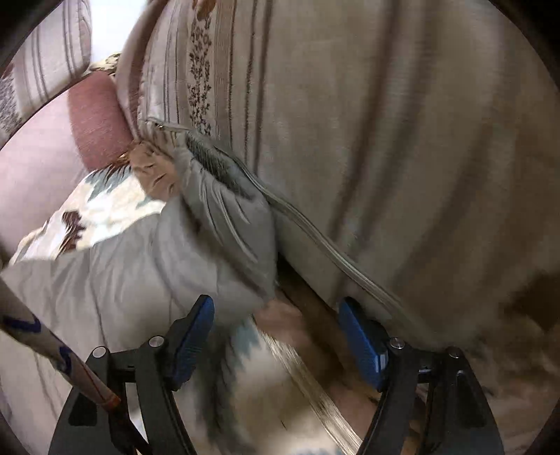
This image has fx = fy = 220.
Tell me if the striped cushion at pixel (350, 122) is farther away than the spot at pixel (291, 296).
no
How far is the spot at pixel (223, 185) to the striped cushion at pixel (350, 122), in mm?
87 millimeters
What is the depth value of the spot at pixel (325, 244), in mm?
103 millimeters
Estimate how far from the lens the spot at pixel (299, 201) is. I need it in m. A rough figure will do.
0.10 meters
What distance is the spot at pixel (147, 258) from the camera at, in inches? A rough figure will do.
7 inches
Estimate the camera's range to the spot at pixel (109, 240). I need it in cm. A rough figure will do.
19 centimeters
